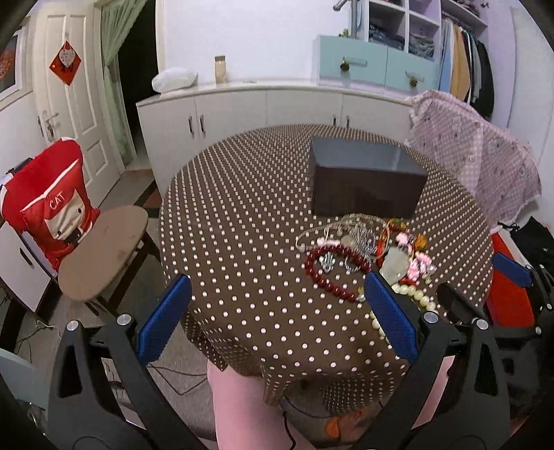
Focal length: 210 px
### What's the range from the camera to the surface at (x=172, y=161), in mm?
1163 millimeters

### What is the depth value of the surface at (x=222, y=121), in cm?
100.8 centimeters

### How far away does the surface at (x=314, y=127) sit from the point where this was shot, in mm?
522 millimeters

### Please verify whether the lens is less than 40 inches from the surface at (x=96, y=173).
No

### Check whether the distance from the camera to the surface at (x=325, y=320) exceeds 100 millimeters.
Yes

